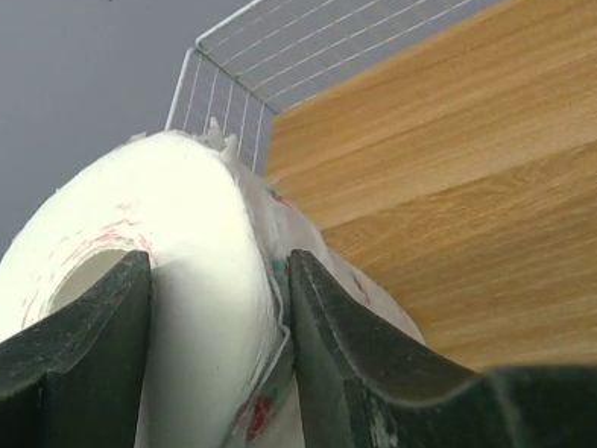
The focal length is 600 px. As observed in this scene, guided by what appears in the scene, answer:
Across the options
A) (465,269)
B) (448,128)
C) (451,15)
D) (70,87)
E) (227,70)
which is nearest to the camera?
(465,269)

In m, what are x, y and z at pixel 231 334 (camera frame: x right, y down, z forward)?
(-0.014, 0.023, 0.128)

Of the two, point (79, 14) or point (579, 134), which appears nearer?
point (579, 134)

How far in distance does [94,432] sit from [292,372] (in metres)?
0.053

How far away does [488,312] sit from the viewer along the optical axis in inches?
8.44

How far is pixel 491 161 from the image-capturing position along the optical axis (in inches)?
9.53

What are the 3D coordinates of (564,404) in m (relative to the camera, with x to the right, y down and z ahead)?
(0.014, 0.010, 0.034)

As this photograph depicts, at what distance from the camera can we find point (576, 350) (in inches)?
7.49

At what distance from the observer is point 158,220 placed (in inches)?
5.94

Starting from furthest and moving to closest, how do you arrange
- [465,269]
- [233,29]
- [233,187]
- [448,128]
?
[233,29]
[448,128]
[465,269]
[233,187]

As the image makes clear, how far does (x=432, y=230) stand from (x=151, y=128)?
1.346 feet

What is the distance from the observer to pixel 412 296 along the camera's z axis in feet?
0.781

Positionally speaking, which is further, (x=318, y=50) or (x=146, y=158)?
(x=318, y=50)

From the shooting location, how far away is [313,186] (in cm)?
30.9

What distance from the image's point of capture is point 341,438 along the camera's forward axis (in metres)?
0.069

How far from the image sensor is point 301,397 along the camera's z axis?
4.64 inches

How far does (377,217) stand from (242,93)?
0.433 feet

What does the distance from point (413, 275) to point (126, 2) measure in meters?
0.361

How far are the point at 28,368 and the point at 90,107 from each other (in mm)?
533

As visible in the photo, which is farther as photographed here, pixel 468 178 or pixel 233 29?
pixel 233 29

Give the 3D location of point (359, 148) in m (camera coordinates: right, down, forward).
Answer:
(0.030, -0.038, 0.298)

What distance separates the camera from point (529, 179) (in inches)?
8.93

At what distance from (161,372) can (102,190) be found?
6.0 centimetres
